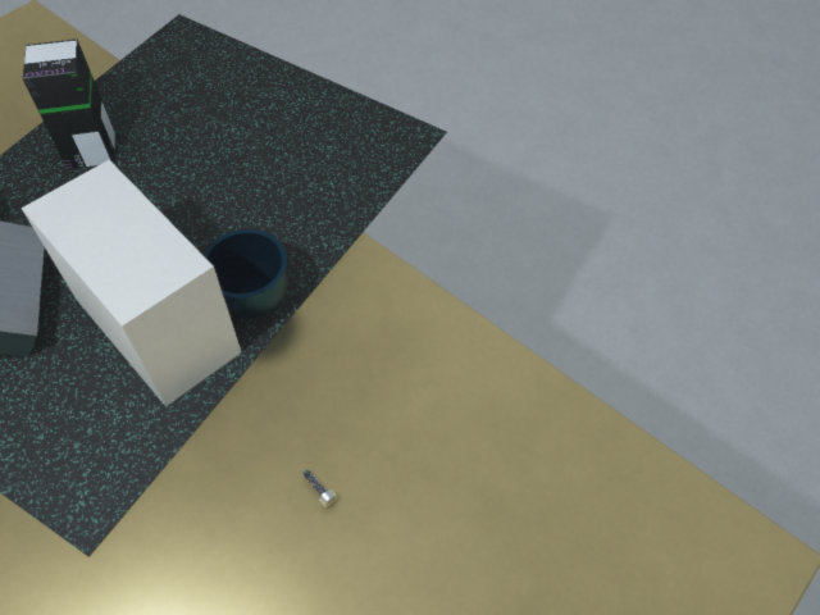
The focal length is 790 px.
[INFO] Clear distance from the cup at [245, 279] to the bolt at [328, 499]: 13.0cm
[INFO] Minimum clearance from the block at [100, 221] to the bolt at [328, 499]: 11.2cm
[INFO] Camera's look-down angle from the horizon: 56 deg
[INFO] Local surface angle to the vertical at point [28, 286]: 59 deg
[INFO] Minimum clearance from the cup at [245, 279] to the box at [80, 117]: 17.3cm
